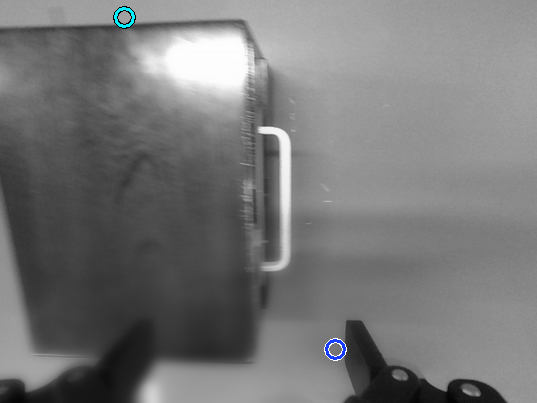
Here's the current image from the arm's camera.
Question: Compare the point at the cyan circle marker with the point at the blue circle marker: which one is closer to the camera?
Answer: The point at the cyan circle marker

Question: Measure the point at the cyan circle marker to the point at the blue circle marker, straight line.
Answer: 64.3 cm

